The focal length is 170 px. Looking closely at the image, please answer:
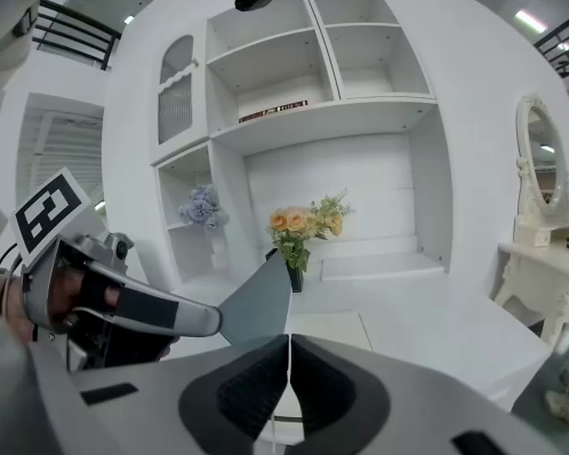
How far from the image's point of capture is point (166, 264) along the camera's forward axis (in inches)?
38.70

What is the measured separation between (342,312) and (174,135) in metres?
0.785

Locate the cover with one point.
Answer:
(258, 297)

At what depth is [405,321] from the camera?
0.860 feet

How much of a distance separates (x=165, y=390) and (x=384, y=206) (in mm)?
780

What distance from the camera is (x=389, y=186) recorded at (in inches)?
25.25

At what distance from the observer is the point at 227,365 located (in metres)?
0.057

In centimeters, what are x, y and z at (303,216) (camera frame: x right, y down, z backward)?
(3.5, -2.1, -32.3)

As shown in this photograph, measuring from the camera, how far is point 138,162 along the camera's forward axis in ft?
3.083

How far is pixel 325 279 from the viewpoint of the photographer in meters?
0.524

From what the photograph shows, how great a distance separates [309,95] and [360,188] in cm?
45.6

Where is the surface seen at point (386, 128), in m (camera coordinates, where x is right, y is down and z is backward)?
(0.388, -0.394, -0.576)

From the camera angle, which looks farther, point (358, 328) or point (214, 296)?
point (214, 296)

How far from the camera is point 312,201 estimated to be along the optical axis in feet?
2.371

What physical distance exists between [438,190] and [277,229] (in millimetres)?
536

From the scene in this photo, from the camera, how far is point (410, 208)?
2.058 ft

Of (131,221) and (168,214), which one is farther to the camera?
(131,221)

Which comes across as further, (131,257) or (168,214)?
(131,257)
